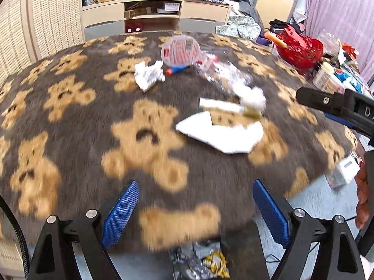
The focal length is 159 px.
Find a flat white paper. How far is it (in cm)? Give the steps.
Location: (222, 133)
Edges: (176, 124), (259, 141)
Span in pixels = sqrt((259 - 176)^2 + (141 - 124)^2) = 85 px
True span: about 10.8 cm
Depth = focal length * true span / span in pixels = 159 * 10.8 / 85 = 20.2 cm
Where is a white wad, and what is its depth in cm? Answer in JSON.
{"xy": [252, 96], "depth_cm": 22.6}
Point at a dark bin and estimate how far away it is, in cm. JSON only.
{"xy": [245, 268], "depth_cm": 29.8}
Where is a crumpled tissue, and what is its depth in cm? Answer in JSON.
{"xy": [148, 75], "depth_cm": 21.6}
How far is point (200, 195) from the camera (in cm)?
15.7
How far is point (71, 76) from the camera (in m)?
0.24
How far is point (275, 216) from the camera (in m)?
0.07
